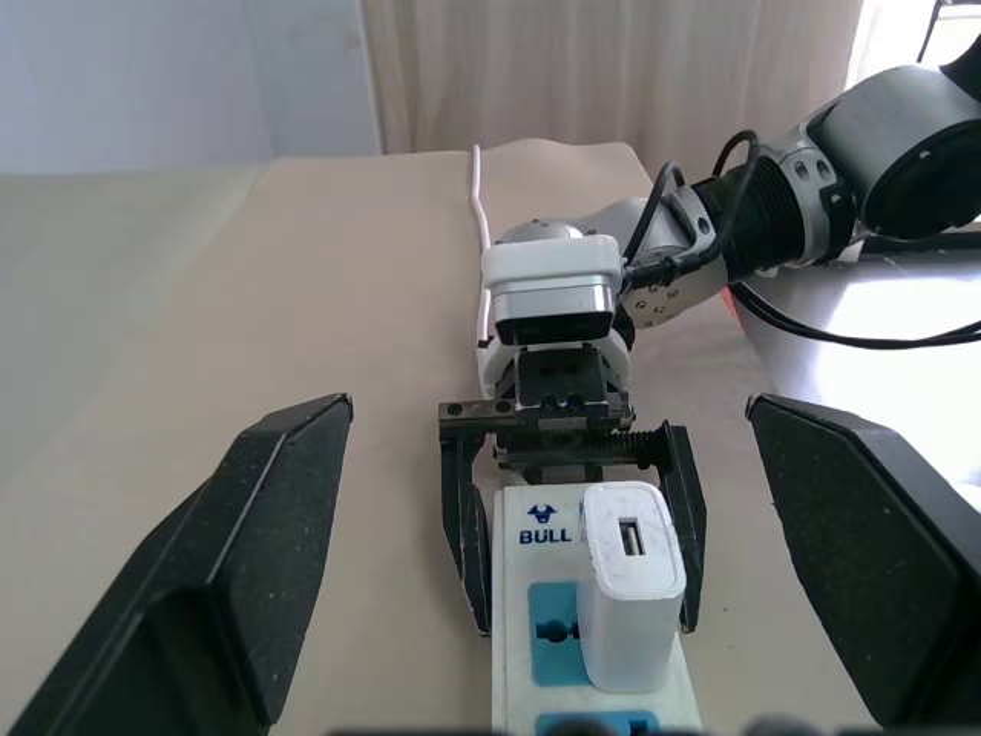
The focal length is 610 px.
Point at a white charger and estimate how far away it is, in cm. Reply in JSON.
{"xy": [629, 603], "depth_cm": 15.6}
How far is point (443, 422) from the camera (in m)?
0.249
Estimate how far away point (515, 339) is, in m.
0.227
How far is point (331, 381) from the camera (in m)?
0.357
